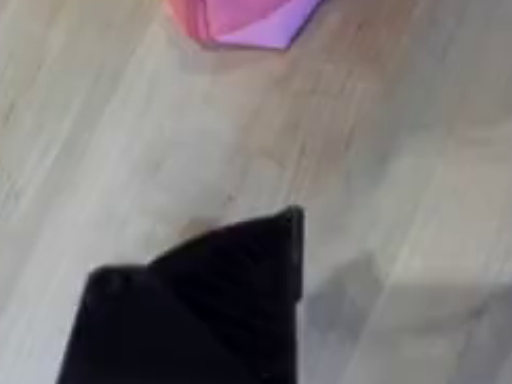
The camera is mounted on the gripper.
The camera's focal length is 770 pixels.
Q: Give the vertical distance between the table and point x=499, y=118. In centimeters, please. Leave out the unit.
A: 0.0
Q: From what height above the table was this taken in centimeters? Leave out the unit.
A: 38.4
